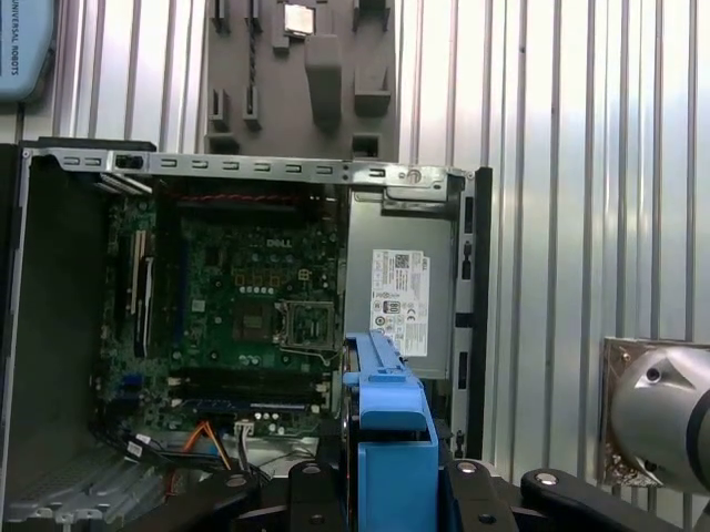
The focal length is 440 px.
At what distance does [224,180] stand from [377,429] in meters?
0.243

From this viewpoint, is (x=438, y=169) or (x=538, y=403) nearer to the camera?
(x=438, y=169)

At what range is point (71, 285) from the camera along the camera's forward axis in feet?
1.292

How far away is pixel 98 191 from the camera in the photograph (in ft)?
1.426

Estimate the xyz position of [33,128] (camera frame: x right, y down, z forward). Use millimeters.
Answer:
(-354, -159, 484)

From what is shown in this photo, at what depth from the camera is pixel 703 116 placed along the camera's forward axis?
502mm

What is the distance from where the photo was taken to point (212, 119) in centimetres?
45.7

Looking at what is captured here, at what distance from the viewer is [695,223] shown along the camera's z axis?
49.6cm

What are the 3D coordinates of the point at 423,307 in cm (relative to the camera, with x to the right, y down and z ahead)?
(5.2, 2.7, 32.4)

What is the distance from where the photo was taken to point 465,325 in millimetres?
315

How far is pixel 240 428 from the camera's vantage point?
0.431 meters

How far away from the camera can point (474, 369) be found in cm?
31.2

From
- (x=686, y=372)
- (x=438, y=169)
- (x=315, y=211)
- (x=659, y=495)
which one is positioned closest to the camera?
(x=438, y=169)

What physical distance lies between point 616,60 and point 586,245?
0.220 meters

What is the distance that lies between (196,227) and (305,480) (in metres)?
0.400

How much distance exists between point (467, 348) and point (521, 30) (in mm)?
401

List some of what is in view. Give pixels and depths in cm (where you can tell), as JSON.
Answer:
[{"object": "motherboard", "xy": [244, 289], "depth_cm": 45.6}, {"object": "disk", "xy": [387, 420], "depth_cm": 12.0}, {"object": "tray", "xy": [301, 78]}, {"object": "table", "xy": [554, 167], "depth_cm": 49.5}]

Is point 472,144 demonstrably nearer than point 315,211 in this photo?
No
